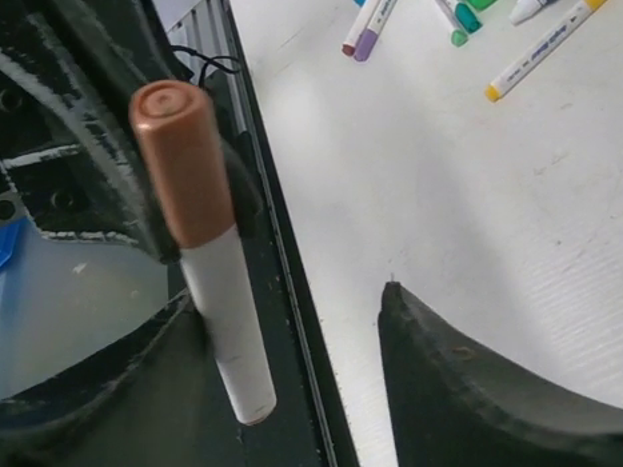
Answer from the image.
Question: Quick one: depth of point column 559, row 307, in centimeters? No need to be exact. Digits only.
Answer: 33

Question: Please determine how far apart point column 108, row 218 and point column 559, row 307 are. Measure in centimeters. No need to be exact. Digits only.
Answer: 27

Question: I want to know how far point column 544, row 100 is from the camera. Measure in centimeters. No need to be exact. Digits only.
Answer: 41

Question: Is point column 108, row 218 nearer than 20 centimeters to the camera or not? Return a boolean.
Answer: True

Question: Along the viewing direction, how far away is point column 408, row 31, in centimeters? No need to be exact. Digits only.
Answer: 53

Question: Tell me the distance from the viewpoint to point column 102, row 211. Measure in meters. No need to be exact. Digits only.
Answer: 0.16

